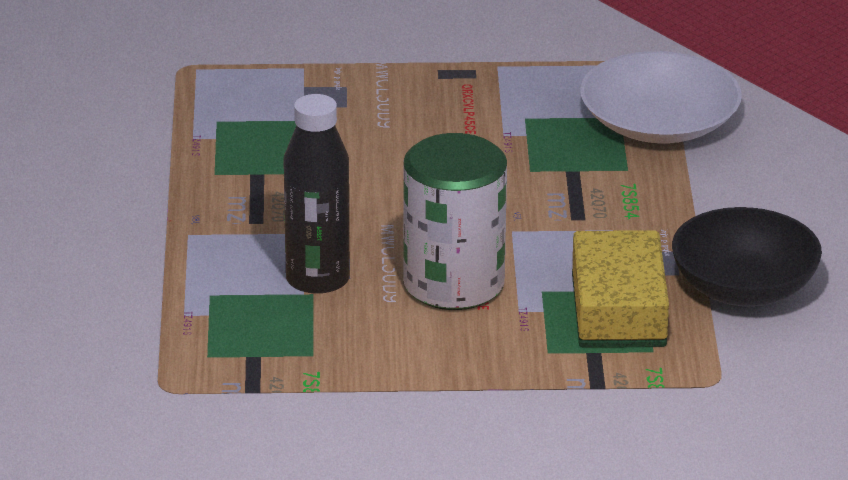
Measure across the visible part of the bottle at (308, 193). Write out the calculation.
Actual span: about 4.6 cm
Endpoints: (284, 194), (348, 193)
Span in pixels = sqrt((348 - 284)^2 + (194 - 193)^2) = 64 px
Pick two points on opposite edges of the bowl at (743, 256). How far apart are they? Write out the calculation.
Actual span: about 10.6 cm
Endpoints: (674, 256), (820, 256)
Span in pixels = 820 - 674 = 146 px
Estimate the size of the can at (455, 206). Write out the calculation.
Actual span: about 12.7 cm
Endpoints: (455, 133), (455, 309)
Span in pixels = 309 - 133 = 176 px
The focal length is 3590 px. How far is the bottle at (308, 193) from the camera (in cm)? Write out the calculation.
Depth = focal length * actual span / span in pixels = 3590 * 4.6 / 64 = 258.0 cm
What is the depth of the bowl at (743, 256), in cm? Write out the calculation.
Depth = focal length * actual span / span in pixels = 3590 * 10.6 / 146 = 260.6 cm
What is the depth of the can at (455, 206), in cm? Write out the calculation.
Depth = focal length * actual span / span in pixels = 3590 * 12.7 / 176 = 259.1 cm
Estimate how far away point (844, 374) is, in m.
2.532
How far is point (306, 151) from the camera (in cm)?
255.2
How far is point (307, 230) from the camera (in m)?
2.582
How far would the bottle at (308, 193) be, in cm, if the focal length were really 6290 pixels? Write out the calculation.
Depth = focal length * actual span / span in pixels = 6290 * 4.6 / 64 = 452.1 cm
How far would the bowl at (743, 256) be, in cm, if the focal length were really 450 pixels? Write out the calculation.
Depth = focal length * actual span / span in pixels = 450 * 10.6 / 146 = 32.7 cm
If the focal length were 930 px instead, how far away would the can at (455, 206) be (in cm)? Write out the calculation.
Depth = focal length * actual span / span in pixels = 930 * 12.7 / 176 = 67.1 cm
